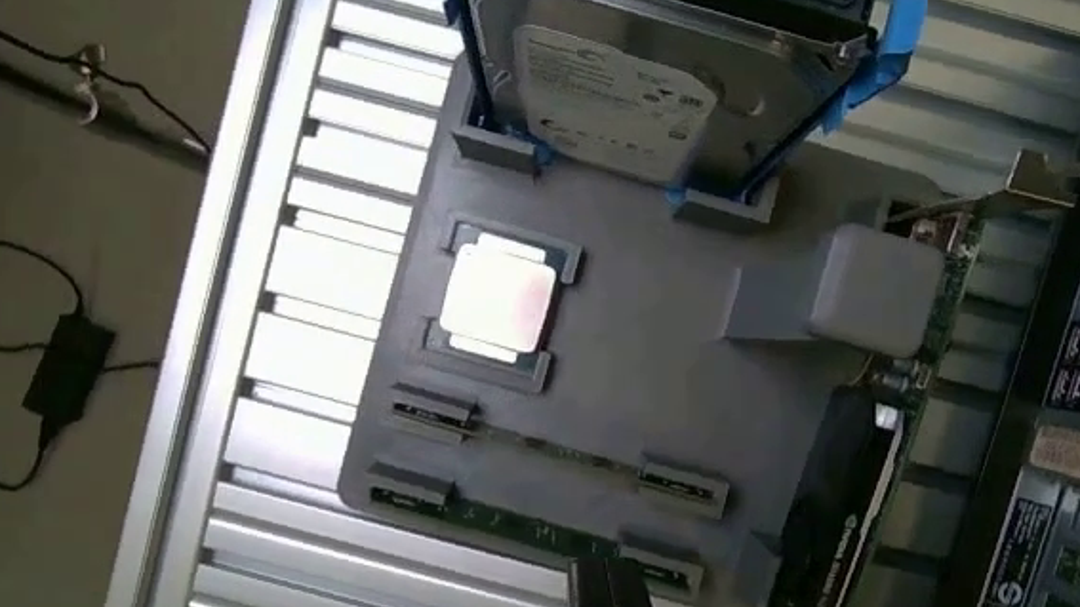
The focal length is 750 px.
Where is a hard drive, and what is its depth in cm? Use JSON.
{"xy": [671, 65], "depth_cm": 19.8}
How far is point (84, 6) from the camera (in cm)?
116.9
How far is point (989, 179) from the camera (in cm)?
32.5
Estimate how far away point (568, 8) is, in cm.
18.3
